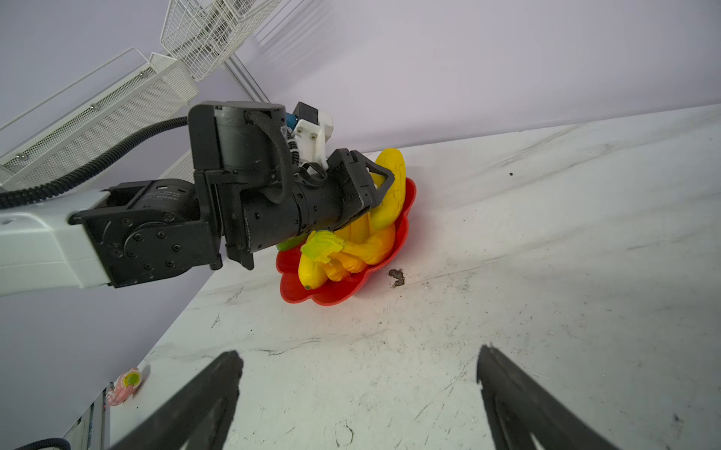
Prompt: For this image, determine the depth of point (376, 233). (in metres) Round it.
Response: Roughly 0.34 m

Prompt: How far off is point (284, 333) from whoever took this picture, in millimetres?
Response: Roughly 386 mm

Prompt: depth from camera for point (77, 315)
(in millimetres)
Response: Roughly 535 mm

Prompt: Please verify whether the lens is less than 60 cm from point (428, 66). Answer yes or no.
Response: Yes

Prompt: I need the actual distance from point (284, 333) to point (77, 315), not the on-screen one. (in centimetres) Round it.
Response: Roughly 50 cm

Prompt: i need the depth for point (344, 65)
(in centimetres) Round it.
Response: Roughly 52 cm

